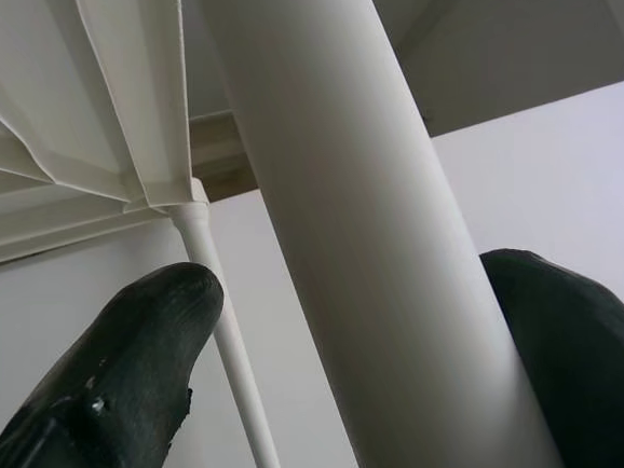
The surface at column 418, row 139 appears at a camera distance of 7.5 cm.
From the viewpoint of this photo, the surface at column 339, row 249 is 6.7 cm away.
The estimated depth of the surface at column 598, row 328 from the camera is 6.5 cm.
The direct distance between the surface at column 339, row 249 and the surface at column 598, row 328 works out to 4.0 cm.
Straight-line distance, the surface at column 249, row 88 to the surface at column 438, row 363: 5.3 cm.
